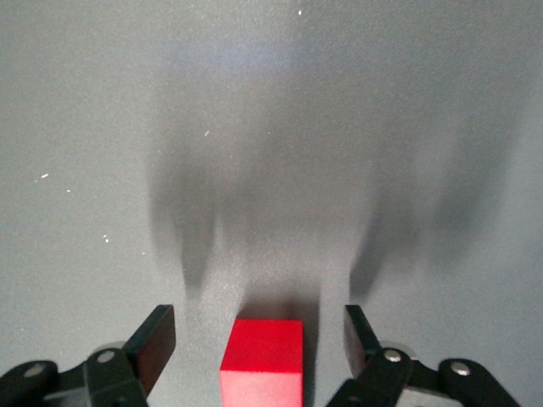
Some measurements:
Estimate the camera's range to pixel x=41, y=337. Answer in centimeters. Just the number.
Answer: 17.8
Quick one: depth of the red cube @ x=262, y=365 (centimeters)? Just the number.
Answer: 13.6
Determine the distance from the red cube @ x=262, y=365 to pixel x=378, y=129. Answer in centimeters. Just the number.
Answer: 11.0
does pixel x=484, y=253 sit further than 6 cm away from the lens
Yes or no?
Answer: yes
